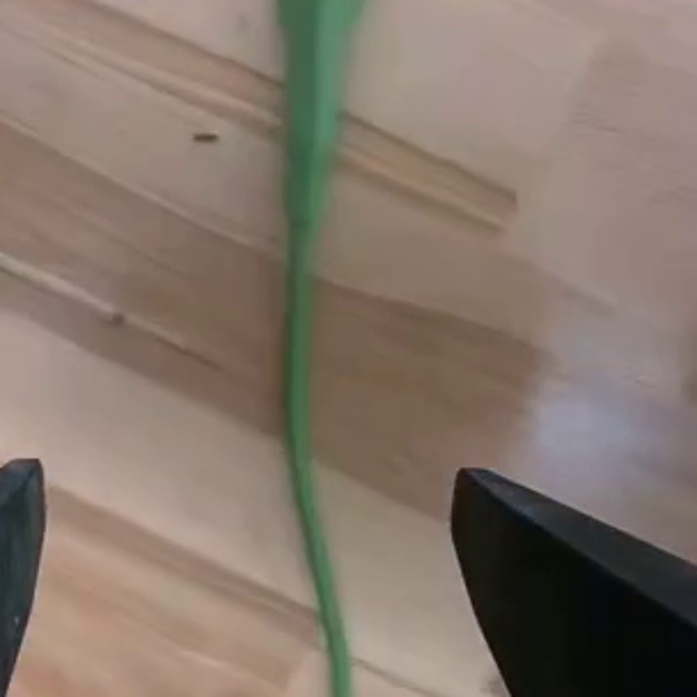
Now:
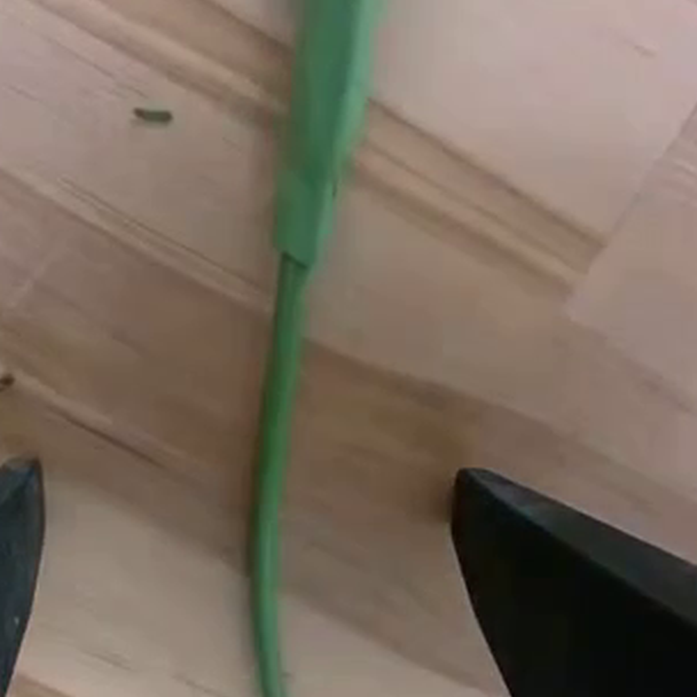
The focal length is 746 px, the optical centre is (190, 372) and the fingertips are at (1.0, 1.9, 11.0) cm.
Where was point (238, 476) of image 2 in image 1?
[275, 375]
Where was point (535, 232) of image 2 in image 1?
[467, 192]
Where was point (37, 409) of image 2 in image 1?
[139, 336]
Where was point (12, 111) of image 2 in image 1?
[118, 144]
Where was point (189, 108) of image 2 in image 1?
[227, 131]
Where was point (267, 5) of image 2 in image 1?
[268, 58]
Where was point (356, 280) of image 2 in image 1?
[346, 235]
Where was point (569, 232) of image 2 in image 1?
[492, 190]
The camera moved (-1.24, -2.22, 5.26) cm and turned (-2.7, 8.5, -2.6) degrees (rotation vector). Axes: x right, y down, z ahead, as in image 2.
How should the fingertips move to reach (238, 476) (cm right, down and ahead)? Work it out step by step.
Match in image 1: (275, 375)
Lens distortion: small
Without the rotation = (275, 375) rotated by (2.7, -8.5, 2.6) degrees = (165, 341)
Disparity in y = 341 - 476 = -135 px
Pixels from centre = 341 - 372 = -31 px
Depth = (focal length * move down - pixels from centre * move ahead) / disparity = (746 * (-2.22) - (-31) * 5.26) / (-135) = (-1656.12 - (-163.06)) / (-135) = -1493.06 / (-135) = 11.1 cm
Right of the camera = (x - centre x) * depth / focal length = (238 - 190) * 11.1 / 746 = 0.7 cm
Down from the camera = (y - centre y) * depth / focal length = (476 - 372) * 11.1 / 746 = 1.5 cm
Offset = (right, down, depth) - fingertips = (0.7, 1.5, 11.1) - (1.0, 1.9, 11.0) = (-0.3, -0.4, 0.1) cm
Between the fingers? yes
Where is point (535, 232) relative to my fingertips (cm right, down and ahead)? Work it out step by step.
Match in image 1: (467, 192)
Lens distortion: small
Without the rotation = (467, 192) rotated by (2.7, -8.5, 2.6) degrees = (358, 173)
Disparity in x = 358 - 535 = -177 px
Pixels from centre = 358 - 190 = 168 px
Depth = (focal length * move right - pixels from centre * move ahead) / disparity = (746 * (-1.24) - 168 * 5.26) / (-177) = (-925.04 - 883.68) / (-177) = -1808.72 / (-177) = 10.2 cm
Right of the camera = (x - centre x) * depth / focal length = (535 - 190) * 10.2 / 746 = 4.7 cm
Down from the camera = (y - centre y) * depth / focal length = (232 - 372) * 10.2 / 746 = -1.9 cm
Offset = (right, down, depth) - fingertips = (4.7, -1.9, 10.2) - (1.0, 1.9, 11.0) = (3.7, -3.8, -0.8) cm
Between the fingers? no
